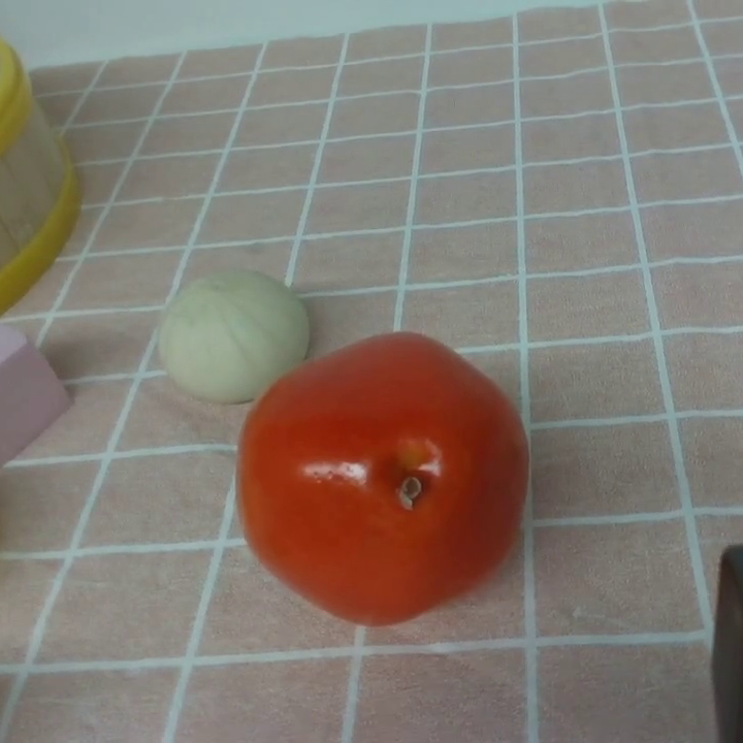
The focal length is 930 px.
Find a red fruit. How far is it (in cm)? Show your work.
Pixel: (384, 447)
Edges: (246, 535), (521, 425)
Size in pixels = √((521 - 246)² + (535 - 425)²) = 296 px
Physical size ≈ 7.8 cm
Distance = focal length · physical size / size in pixels = 930 · 7.8 / 296 = 24.5 cm
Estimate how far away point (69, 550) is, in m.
0.306
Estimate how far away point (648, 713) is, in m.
0.244
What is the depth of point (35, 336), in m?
0.386
